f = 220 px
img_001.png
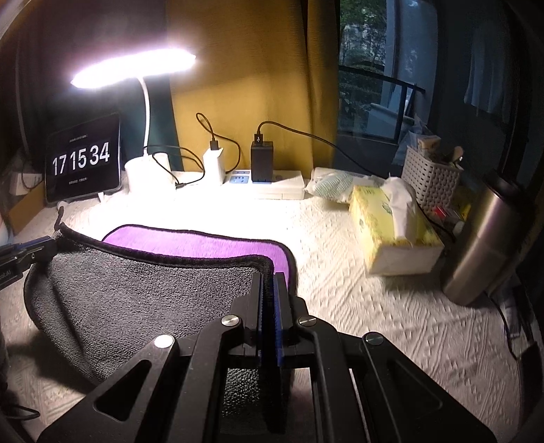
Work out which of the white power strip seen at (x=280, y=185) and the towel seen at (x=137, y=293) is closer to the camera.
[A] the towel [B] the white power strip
[A]
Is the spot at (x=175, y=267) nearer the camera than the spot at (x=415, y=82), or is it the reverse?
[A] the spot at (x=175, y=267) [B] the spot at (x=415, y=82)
[A]
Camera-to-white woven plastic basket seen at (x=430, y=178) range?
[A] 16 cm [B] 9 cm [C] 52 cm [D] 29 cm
[D]
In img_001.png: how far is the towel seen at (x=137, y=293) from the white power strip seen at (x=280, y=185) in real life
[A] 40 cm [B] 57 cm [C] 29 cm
[C]
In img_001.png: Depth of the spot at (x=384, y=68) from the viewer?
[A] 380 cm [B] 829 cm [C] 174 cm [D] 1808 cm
[C]
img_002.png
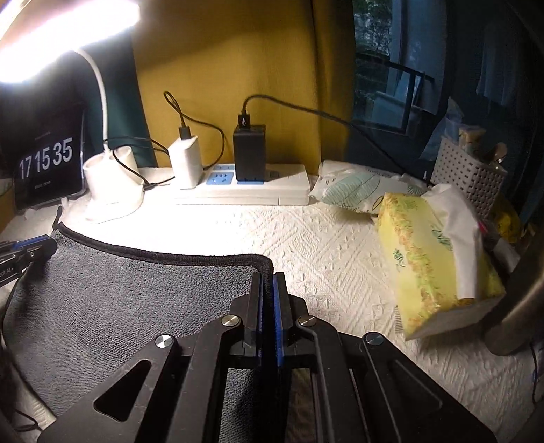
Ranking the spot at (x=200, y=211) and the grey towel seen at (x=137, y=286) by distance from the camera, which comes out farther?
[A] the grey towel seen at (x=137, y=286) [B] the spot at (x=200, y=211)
[B]
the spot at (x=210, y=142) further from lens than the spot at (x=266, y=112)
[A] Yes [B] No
[A]
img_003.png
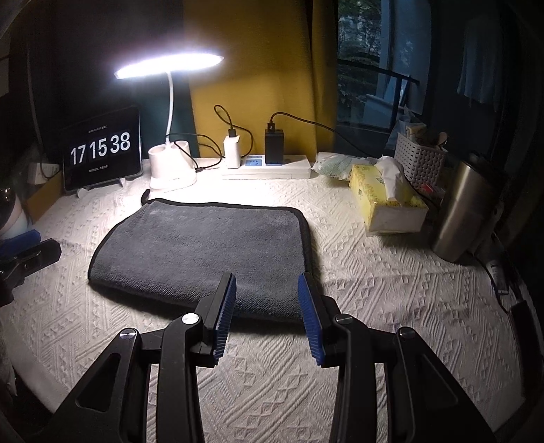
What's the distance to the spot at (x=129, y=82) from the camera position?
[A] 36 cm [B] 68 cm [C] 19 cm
[A]
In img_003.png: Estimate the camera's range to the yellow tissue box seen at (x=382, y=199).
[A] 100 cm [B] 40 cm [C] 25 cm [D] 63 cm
[C]
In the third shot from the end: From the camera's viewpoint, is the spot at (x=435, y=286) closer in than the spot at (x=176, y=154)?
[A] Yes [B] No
[A]
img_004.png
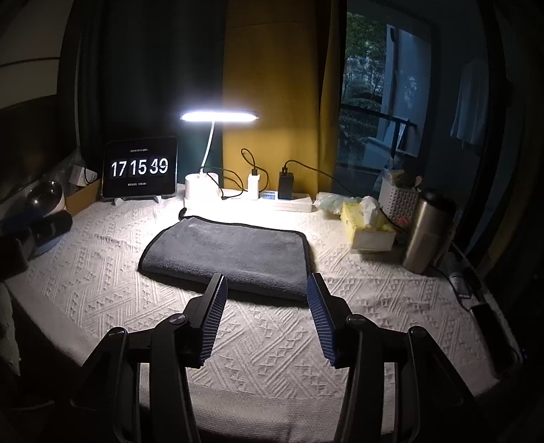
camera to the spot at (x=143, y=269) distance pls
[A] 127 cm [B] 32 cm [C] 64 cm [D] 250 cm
[B]
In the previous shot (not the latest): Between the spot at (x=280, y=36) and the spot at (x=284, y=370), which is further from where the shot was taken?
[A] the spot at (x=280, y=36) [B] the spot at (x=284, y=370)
[A]
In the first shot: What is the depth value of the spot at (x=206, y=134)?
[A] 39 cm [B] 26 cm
[A]
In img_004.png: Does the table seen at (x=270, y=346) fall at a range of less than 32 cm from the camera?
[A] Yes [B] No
[A]
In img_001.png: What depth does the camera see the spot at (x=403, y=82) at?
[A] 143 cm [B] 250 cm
[A]
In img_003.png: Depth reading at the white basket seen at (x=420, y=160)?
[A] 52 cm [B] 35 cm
[B]
